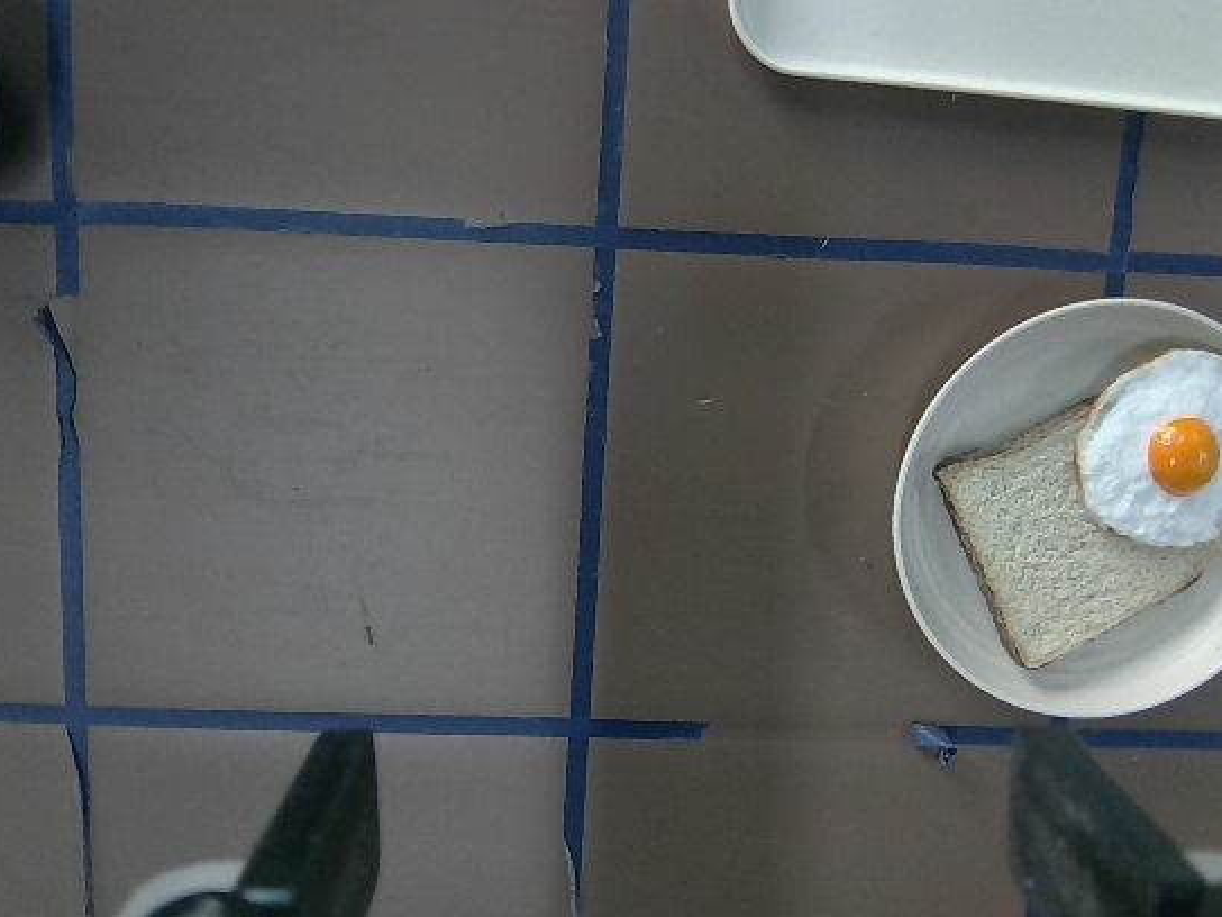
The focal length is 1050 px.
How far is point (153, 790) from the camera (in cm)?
51.7
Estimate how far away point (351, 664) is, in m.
0.507
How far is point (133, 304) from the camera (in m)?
0.465
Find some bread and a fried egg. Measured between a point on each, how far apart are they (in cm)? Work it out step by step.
Bread: pixel (1059, 578), depth ≈ 48.8 cm
Fried egg: pixel (1173, 439), depth ≈ 45.6 cm
Difference across the image ≈ 7.6 cm
Depth difference = 48.8 - 45.6 = 3.2 cm
Total distance = sqrt(difference across the image^2 + depth difference^2) = sqrt(7.6^2 + 3.2^2) = 8.2 cm
